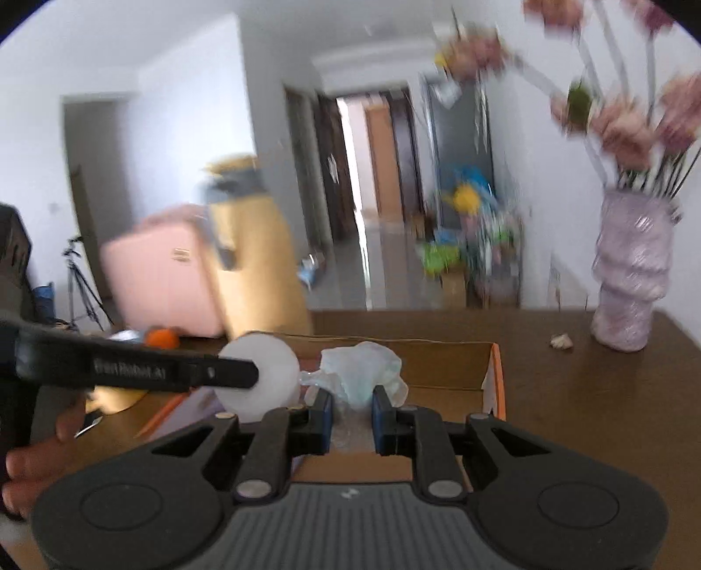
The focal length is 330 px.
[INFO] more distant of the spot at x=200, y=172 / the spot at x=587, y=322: spot at x=200, y=172
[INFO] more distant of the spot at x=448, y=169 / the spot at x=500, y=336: spot at x=448, y=169
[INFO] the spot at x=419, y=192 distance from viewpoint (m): 4.33
